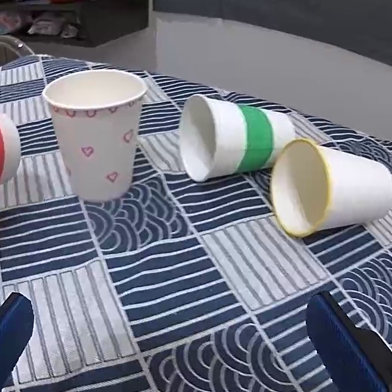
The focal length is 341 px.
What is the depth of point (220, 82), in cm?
103.2
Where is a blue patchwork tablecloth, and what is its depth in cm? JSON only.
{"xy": [167, 275], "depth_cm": 22.0}
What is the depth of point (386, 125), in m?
0.83
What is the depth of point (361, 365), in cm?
7.0
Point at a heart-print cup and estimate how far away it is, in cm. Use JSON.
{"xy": [97, 134], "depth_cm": 22.3}
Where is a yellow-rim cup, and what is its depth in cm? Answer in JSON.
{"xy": [326, 186], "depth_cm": 20.9}
